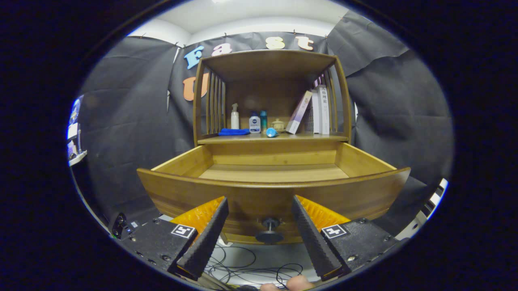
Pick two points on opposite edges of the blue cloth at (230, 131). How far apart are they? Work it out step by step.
Actual span ≈ 14.1 cm
Opposite edges: (220, 131), (249, 131)
Apparent span = 249 - 220 = 29 px
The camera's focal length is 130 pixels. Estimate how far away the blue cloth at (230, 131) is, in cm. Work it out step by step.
Distance from the camera = focal length * actual span / apparent span = 130 * 14.1 / 29 = 63.2 cm
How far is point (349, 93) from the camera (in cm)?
82.4
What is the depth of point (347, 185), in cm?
13.0
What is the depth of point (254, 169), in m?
0.451
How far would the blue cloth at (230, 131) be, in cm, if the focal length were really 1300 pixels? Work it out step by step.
Distance from the camera = focal length * actual span / apparent span = 1300 * 14.1 / 29 = 632.1 cm
